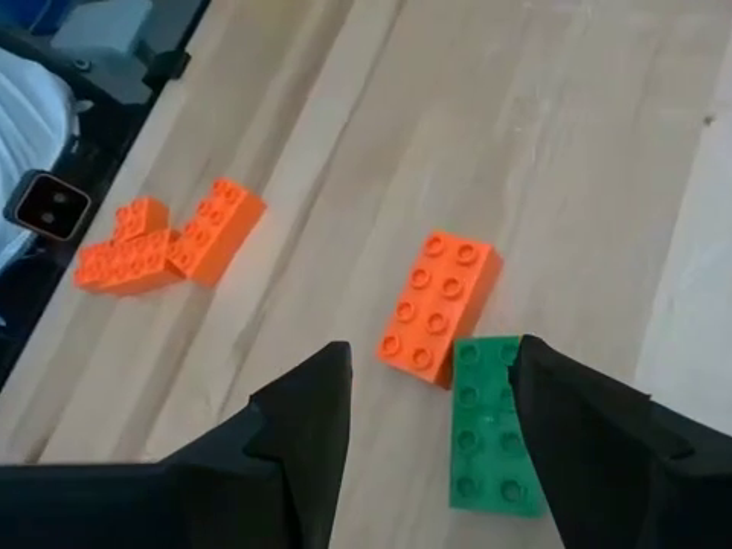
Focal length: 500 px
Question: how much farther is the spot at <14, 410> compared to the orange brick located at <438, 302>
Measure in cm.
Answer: ~16.5 cm.

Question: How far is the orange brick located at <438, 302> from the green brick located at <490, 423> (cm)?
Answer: ~5.4 cm.

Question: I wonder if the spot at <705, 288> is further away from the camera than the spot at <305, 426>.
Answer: Yes.

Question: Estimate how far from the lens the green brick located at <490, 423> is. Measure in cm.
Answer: ~18.0 cm.

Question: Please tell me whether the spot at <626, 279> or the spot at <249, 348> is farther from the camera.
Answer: The spot at <249, 348>.

